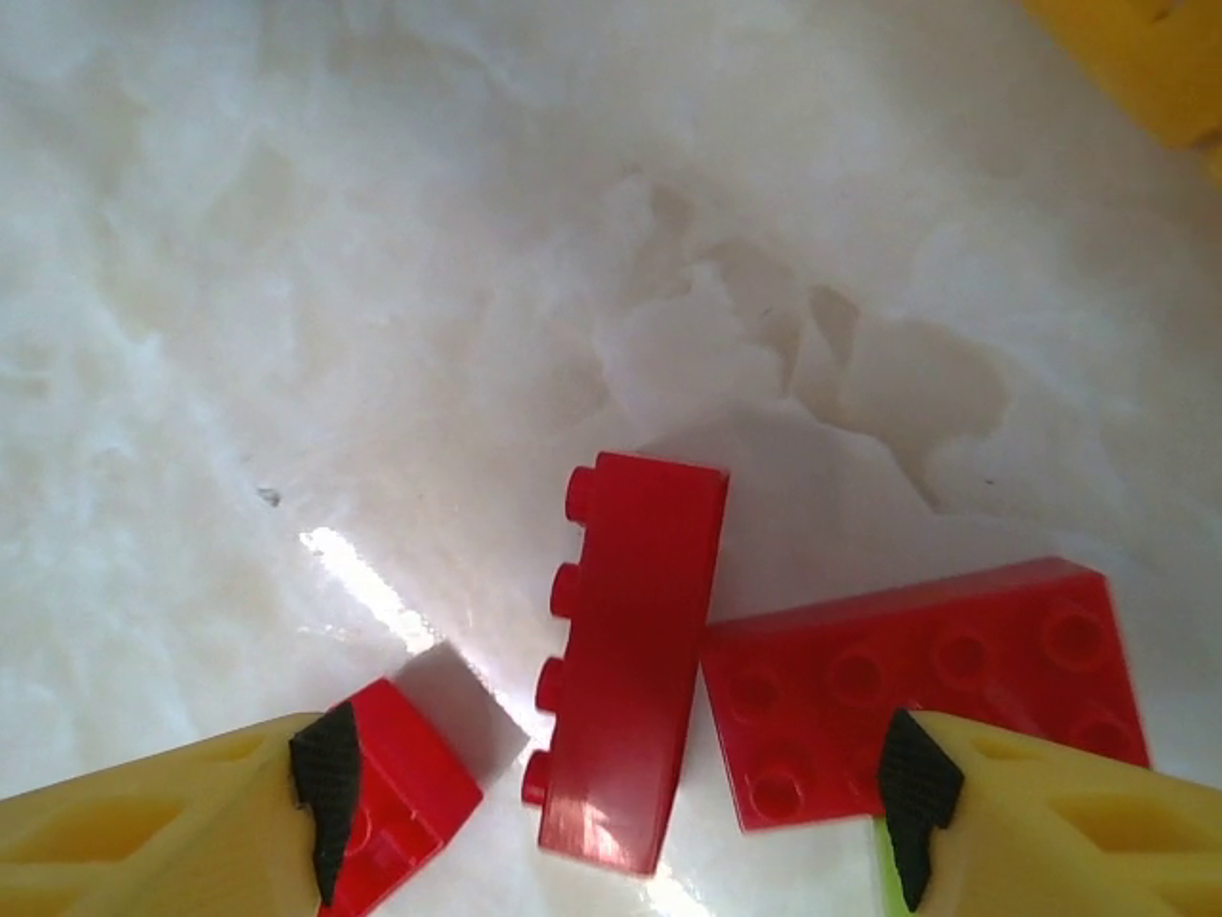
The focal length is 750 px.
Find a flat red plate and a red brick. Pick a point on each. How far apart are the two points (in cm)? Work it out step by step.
Flat red plate: at (917, 679), depth ≈ 11.7 cm
Red brick: at (631, 660), depth ≈ 11.5 cm
Offset across the image ≈ 4.5 cm
Depth offset = 11.7 - 11.5 = 0.2 cm
Straight-line distance = √(offset across the image² + depth offset²) = √(4.5² + 0.2²) = 4.5 cm
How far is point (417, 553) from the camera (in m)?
0.154
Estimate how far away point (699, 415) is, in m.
0.143
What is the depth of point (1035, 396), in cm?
13.1
